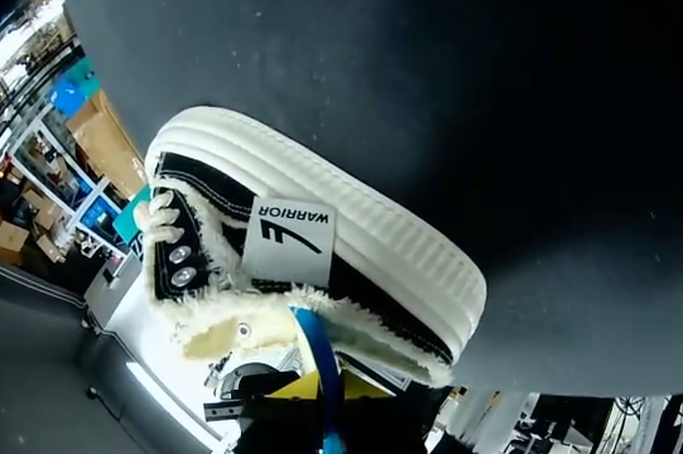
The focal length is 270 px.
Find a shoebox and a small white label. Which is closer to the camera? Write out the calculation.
Shoebox: pixel (120, 169), depth ≈ 63.5 cm
Small white label: pixel (291, 235), depth ≈ 10.7 cm
Comparison: 10.7 < 63.5
Closer: small white label
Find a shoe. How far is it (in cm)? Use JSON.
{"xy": [400, 308], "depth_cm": 10.0}
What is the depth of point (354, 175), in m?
0.12
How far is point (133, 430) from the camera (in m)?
2.22
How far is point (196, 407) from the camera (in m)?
2.68
